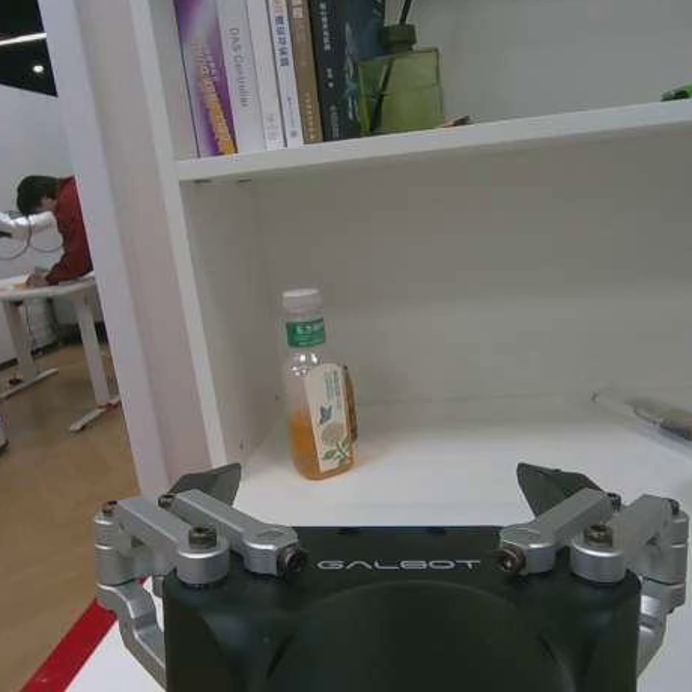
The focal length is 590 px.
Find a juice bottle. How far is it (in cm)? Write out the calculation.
Location: (315, 382)
Endpoints: (308, 289), (325, 477)
Size in the image = sqrt((325 - 308)^2 + (477 - 289)^2) = 189 px
True size: about 20.2 cm
Depth = focal length * true size / size in the image = 590 * 20.2 / 189 = 63.1 cm
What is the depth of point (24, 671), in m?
1.449
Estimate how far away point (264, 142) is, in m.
0.602
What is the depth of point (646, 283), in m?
0.755
